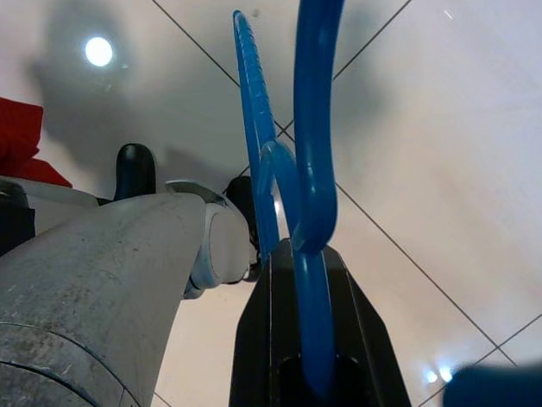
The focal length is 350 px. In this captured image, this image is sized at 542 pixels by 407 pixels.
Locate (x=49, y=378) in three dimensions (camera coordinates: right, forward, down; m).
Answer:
(-0.067, 0.105, 0.053)

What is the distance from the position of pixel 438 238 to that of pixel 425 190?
3.65 inches

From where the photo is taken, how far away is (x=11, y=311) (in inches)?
4.51

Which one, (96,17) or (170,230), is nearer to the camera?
(170,230)

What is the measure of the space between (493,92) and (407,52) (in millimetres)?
155

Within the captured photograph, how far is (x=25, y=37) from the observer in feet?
1.93

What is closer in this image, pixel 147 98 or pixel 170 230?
pixel 170 230

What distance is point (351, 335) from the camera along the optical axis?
0.07m

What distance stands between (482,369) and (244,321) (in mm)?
808

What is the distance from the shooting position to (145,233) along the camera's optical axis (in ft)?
0.61

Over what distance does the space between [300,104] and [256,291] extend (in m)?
0.04

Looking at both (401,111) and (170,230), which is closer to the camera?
(170,230)

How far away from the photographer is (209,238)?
285 millimetres

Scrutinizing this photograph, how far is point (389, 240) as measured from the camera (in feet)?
2.09

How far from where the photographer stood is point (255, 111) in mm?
143

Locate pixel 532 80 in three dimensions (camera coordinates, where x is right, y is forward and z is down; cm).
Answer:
(41.9, 54.9, -19.6)

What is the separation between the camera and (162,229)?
0.20 metres
